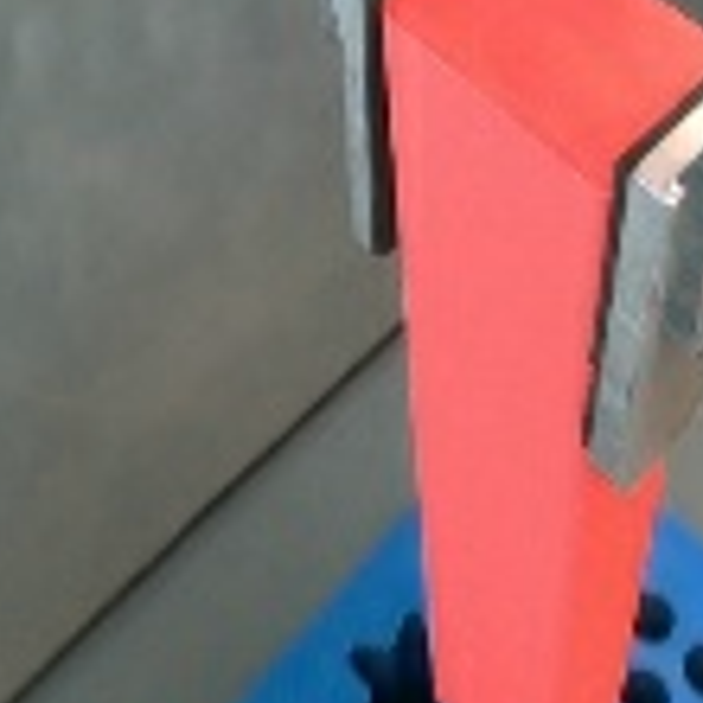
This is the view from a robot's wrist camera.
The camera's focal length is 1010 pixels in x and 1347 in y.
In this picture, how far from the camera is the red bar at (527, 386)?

The camera is 5.8 in from the red bar at (527, 386).

